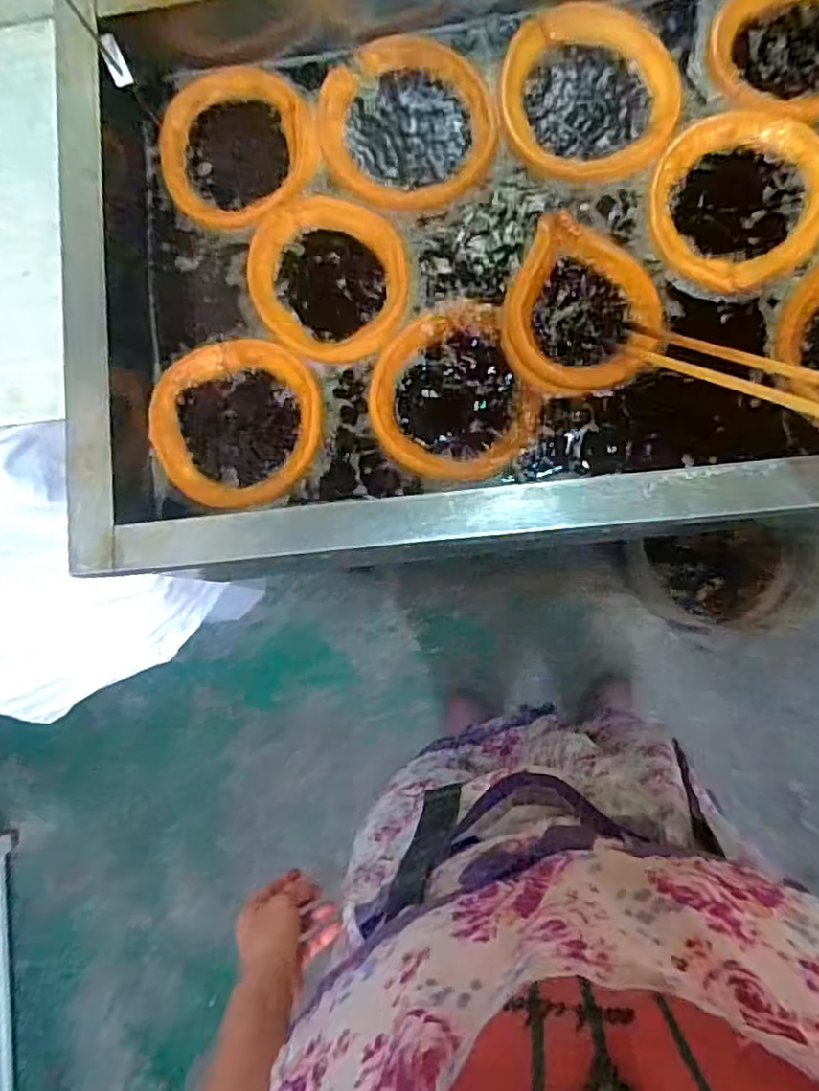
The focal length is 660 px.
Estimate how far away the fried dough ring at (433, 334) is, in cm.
62.5
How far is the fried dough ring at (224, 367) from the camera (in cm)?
64.7
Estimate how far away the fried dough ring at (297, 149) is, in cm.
67.9
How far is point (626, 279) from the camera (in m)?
0.605
